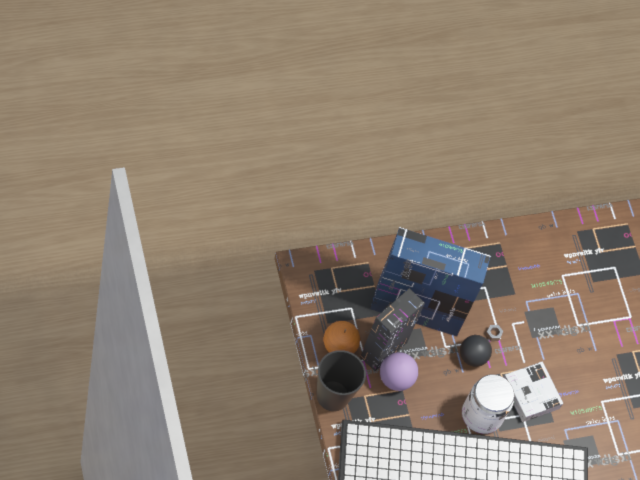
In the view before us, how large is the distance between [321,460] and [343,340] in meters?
1.013

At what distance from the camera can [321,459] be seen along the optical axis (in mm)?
4473

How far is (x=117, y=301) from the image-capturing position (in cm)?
340.9

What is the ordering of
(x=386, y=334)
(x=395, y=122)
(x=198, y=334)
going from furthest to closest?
(x=395, y=122), (x=198, y=334), (x=386, y=334)

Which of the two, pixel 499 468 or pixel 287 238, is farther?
pixel 287 238

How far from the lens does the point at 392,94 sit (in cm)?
493.5

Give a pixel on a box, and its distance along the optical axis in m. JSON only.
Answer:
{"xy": [432, 279], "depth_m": 3.451}

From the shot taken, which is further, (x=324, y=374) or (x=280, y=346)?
(x=280, y=346)

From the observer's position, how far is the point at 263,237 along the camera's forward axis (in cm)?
470.4

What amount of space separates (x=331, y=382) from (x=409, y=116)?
1.503 meters

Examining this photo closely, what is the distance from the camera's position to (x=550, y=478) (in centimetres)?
349.0

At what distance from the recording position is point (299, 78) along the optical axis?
491.7 centimetres

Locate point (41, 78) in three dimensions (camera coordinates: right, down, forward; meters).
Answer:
(-0.662, -0.384, 4.814)

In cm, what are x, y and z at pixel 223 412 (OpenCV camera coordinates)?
(-21.4, 38.2, 449.0)

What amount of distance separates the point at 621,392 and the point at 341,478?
1.783 ft

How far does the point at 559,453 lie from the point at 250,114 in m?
1.605

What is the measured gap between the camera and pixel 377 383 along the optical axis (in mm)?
3544

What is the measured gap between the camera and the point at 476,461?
137.32 inches
